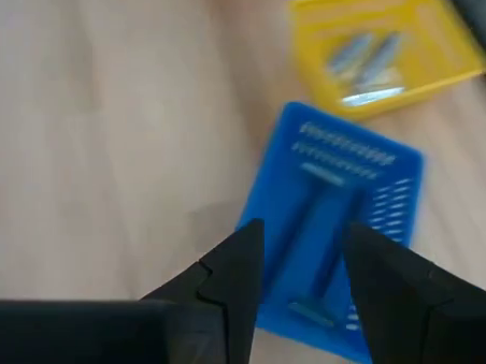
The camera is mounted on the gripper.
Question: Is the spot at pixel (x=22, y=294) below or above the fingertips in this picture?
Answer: below

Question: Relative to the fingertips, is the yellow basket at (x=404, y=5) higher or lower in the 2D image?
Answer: higher

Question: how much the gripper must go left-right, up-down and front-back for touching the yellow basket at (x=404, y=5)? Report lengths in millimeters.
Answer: 113 mm right, 90 mm up, 285 mm forward

